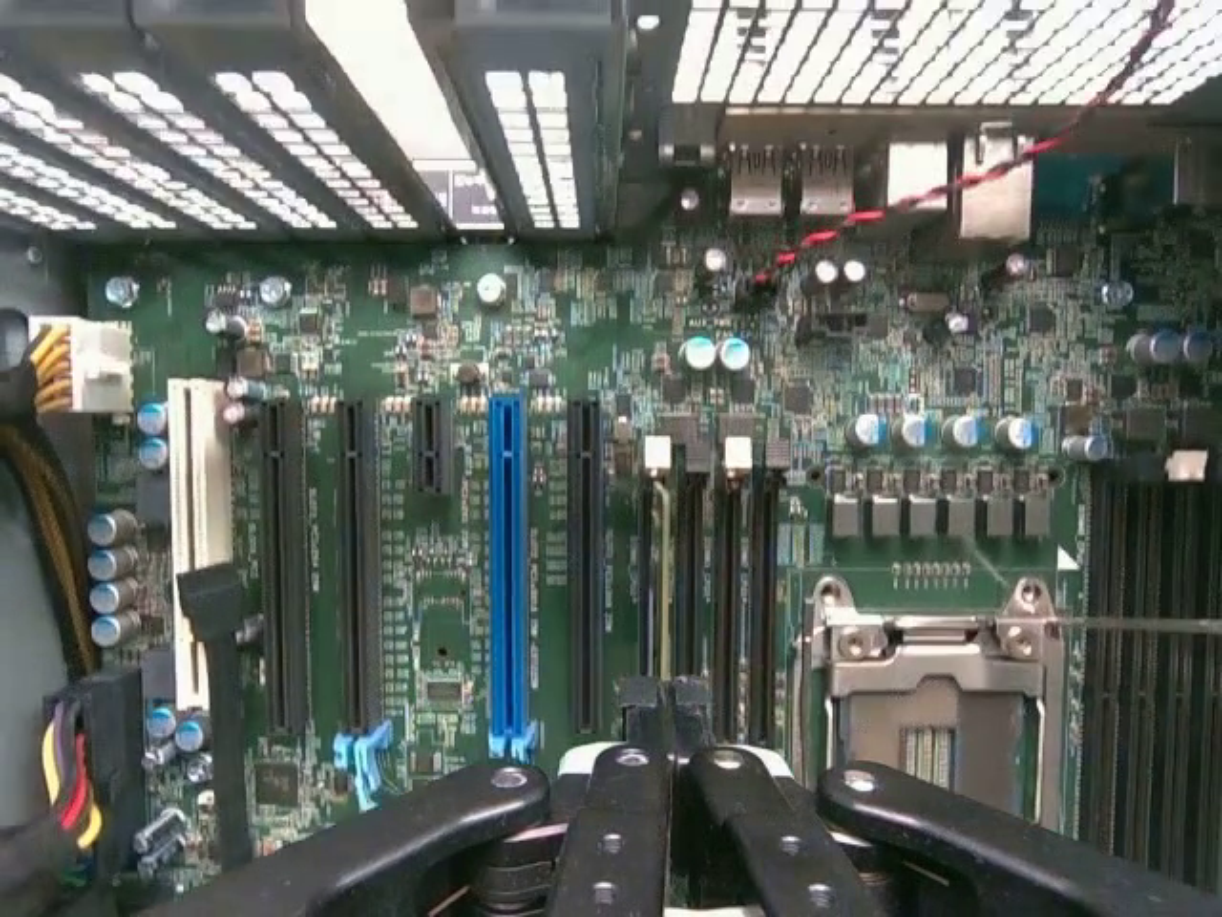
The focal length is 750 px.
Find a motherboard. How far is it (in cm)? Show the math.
Pixel: (499, 478)
Endpoints: (94, 571), (1091, 524)
Apparent span = √((1091 − 94)² + (571 − 524)²) = 998 px
Actual span ≈ 27.2 cm
Distance = focal length × actual span / apparent span = 750 × 27.2 / 998 = 20.4 cm
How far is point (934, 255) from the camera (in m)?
0.194
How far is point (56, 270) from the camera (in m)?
0.198
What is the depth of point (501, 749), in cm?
19.8
